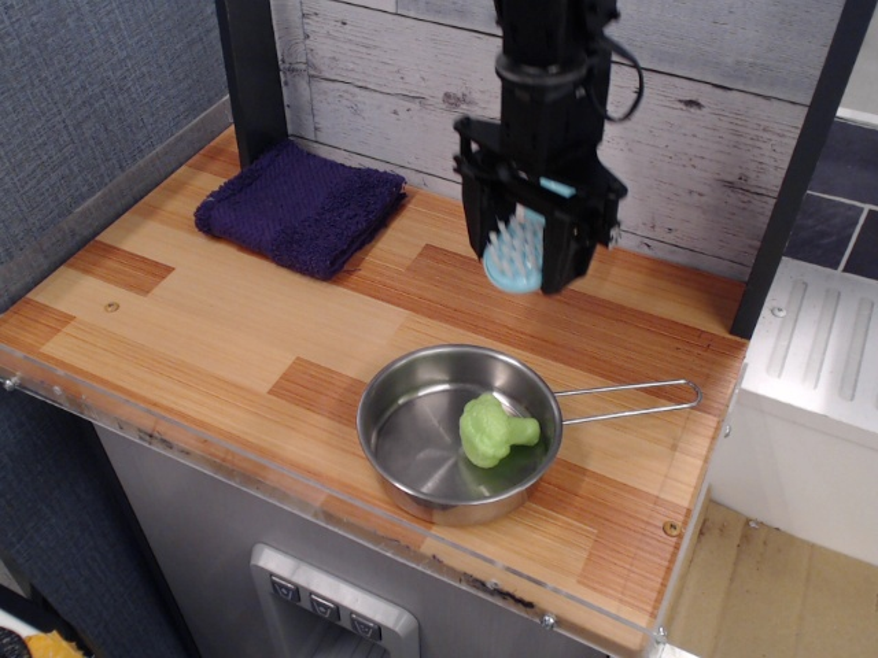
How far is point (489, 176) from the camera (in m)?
0.417
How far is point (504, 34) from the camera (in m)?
0.357
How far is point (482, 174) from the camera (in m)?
0.416
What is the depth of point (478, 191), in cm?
41.7
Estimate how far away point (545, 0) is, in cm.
33.7
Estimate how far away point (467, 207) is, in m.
0.430
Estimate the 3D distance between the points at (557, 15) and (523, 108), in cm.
4.5
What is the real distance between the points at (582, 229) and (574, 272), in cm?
3.6
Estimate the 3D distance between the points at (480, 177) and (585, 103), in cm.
6.3
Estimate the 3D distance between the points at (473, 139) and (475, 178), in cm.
1.9
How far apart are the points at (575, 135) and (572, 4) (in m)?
0.063
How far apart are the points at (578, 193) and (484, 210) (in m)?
0.058
